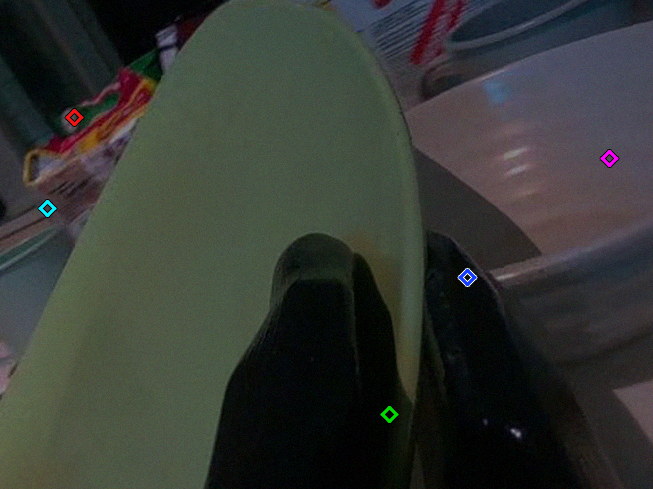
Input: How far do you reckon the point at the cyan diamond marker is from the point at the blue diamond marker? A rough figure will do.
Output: 51 centimeters.
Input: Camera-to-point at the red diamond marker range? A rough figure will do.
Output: 59 centimeters.
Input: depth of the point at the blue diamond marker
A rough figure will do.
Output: 7 centimeters.
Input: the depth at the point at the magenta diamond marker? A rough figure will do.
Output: 21 centimeters.
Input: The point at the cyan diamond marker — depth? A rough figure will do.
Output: 50 centimeters.
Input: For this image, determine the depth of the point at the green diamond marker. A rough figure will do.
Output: 7 centimeters.
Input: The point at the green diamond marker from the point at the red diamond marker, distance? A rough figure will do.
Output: 62 centimeters.
